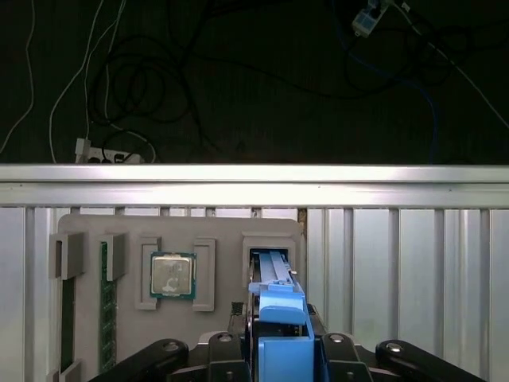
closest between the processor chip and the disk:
The disk.
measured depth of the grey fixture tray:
27.0 centimeters.
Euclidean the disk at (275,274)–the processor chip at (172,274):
11.6 centimeters.
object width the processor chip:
3.7 centimeters.
